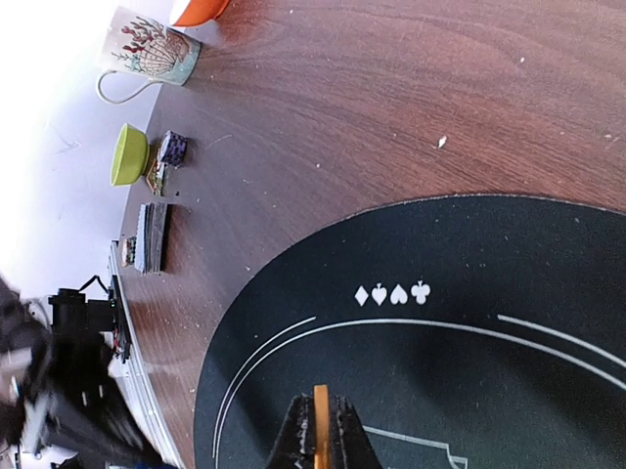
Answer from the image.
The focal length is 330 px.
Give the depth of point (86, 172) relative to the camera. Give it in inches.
23.1 in
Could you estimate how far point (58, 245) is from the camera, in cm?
61.6 cm
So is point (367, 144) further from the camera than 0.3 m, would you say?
nope
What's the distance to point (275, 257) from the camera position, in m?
0.211 m
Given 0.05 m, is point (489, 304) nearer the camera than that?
nope
